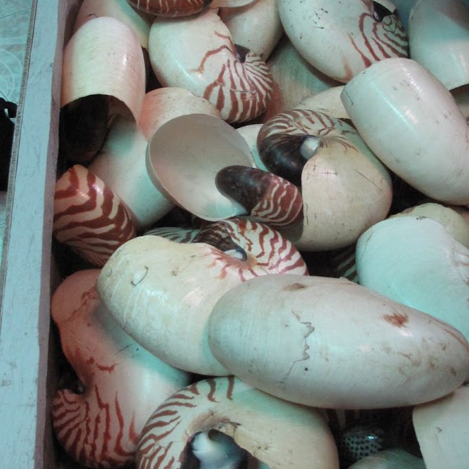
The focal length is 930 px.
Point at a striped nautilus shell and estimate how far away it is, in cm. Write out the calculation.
Location: (102, 379)
Opposite edges: (83, 271), (119, 465)
Size in the image = √((119 − 83)² + (465 − 271)²) = 197 px
True size ≈ 16.1 cm
Depth = focal length × true size / size in the image = 930 × 16.1 / 197 = 76.0 cm
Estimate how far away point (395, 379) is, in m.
0.665
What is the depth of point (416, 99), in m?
0.821
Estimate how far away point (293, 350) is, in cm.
66.1
